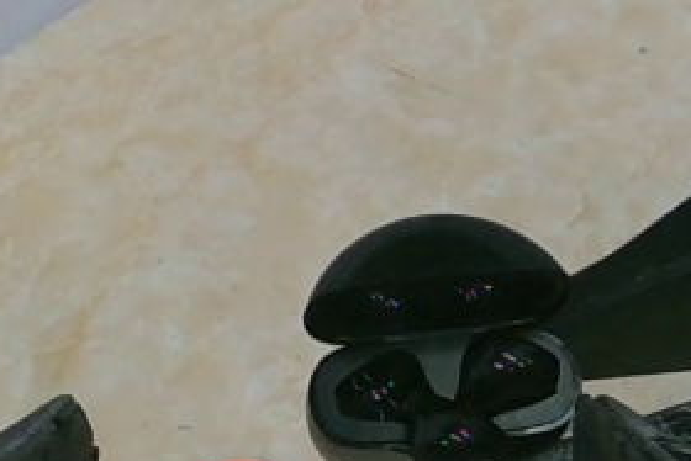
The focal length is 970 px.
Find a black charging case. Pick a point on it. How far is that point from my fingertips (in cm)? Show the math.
Where the fingertips would meet: pixel (334, 421), depth ≈ 14.9 cm
Black charging case: pixel (440, 297), depth ≈ 16.4 cm
Ahead = object depth − fingertip depth = 16.4 − 14.9 = 1.5 cm
Right of the fingertips ≈ 1.8 cm
Down from the fingertips ≈ -1.9 cm
Total distance = √(ahead² + right² + down²) = √(1.5² + 1.8² + (-1.9)²) = 3.0 cm
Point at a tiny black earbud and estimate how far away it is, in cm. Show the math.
Position in the image: (509, 371)
Opposite edges: (462, 374), (561, 374)
Apparent span = 561 − 462 = 99 px
Real span ≈ 1.7 cm
Depth = focal length × real span ÷ apparent span = 970 × 1.7 ÷ 99 = 16.7 cm
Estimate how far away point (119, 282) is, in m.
0.542
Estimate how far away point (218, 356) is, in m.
0.500
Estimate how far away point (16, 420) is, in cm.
49.9
